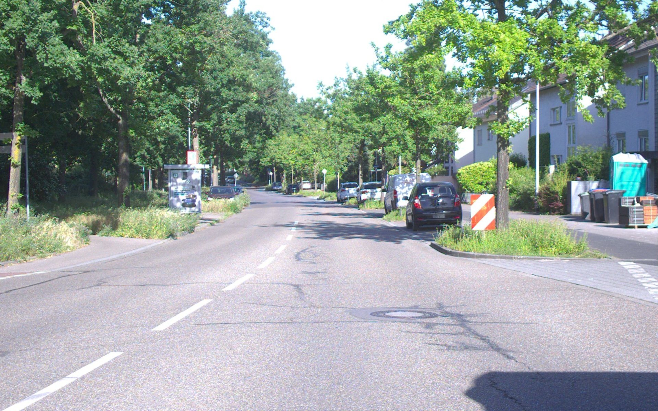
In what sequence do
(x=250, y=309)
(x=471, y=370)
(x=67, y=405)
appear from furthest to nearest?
(x=250, y=309), (x=471, y=370), (x=67, y=405)

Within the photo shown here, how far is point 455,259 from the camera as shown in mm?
23655

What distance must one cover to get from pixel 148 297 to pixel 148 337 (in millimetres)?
4097

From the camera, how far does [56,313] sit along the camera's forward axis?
45.8ft

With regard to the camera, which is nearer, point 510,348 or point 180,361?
point 180,361

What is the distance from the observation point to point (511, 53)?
23.3 metres

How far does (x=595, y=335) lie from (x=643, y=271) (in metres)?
7.32

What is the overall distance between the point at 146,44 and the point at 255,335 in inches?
970

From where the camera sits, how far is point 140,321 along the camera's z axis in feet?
42.2

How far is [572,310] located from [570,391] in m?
5.59

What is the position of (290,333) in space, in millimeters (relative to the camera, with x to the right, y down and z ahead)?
(-364, 1316, 11771)

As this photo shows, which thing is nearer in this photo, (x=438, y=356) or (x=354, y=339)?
(x=438, y=356)

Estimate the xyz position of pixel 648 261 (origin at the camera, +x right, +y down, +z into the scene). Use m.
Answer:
(5.68, 1.05, 20.74)

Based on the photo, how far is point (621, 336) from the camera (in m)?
11.8

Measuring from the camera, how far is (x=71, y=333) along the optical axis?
12.1m

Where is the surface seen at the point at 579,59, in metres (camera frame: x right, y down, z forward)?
(5.47, -3.07, 25.44)

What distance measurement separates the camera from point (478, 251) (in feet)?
79.4

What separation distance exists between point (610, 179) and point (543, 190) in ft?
23.0

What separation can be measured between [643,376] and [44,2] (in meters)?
18.3

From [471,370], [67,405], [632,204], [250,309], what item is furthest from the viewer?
[632,204]

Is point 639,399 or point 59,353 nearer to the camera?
point 639,399

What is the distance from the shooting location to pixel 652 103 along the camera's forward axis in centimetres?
5295

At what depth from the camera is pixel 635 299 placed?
15511 mm
